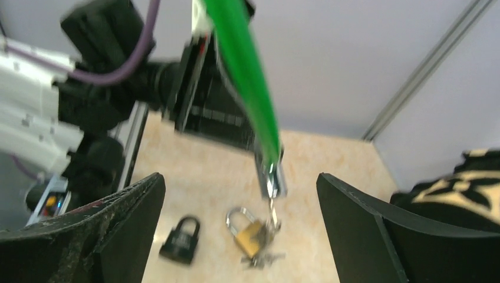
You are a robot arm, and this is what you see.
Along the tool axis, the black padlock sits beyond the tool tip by 5.8 centimeters.
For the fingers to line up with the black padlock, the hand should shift 11.8 centimeters left.
